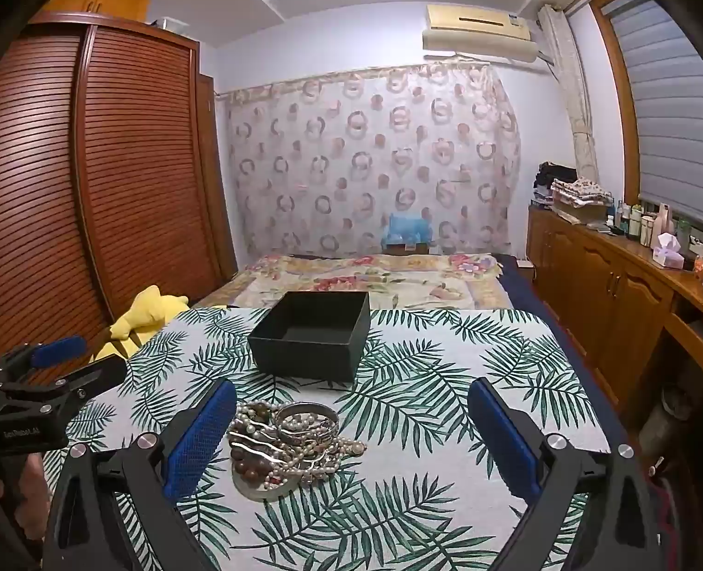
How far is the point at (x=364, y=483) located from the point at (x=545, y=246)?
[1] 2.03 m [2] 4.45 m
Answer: [1] 2.03 m
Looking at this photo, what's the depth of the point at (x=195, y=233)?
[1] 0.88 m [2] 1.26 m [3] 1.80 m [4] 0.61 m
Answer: [2] 1.26 m
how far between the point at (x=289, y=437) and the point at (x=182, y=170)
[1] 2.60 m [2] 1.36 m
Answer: [2] 1.36 m
